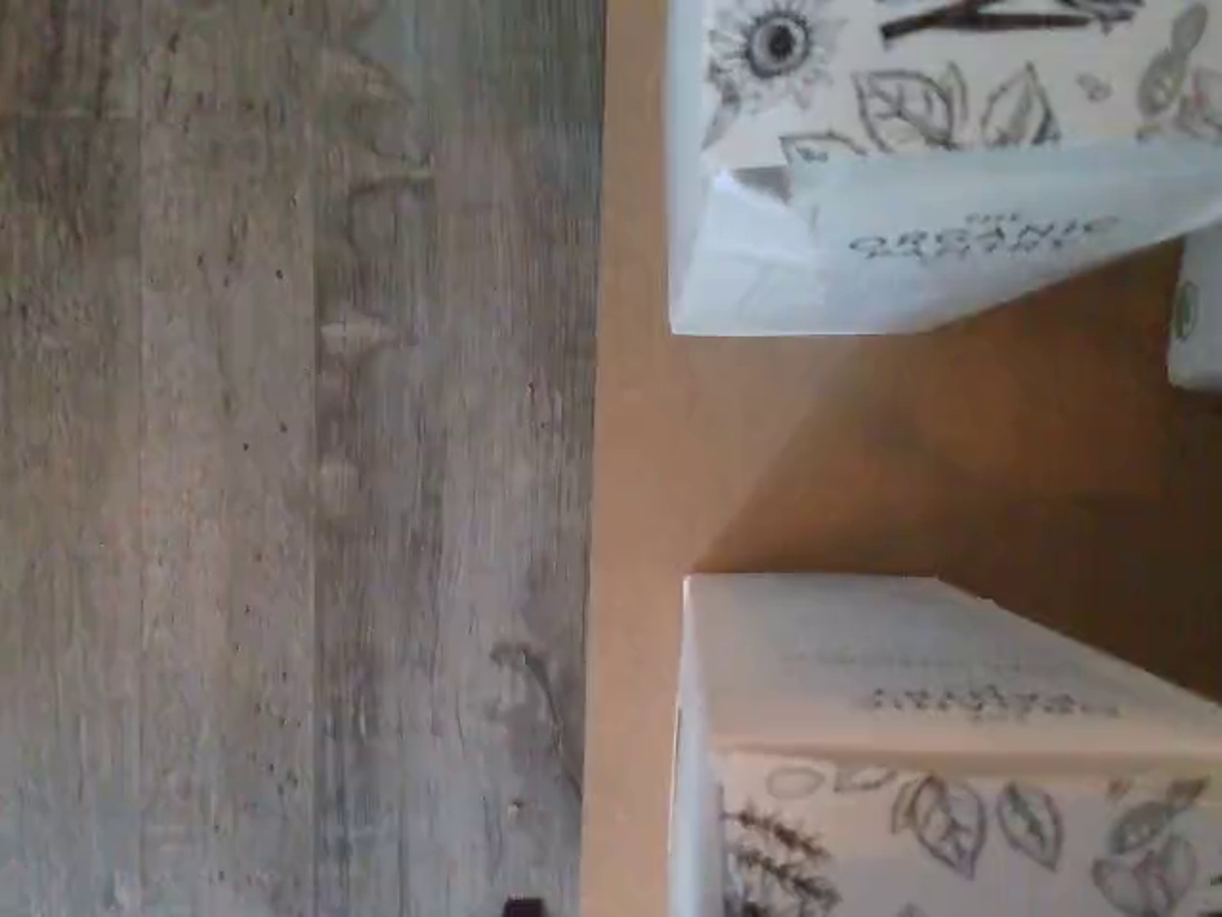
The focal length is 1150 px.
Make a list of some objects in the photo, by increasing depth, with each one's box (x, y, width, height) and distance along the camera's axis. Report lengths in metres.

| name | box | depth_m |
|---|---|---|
| white printed box | [666, 0, 556, 334] | 0.114 |
| white printed box | [670, 575, 552, 342] | 0.117 |

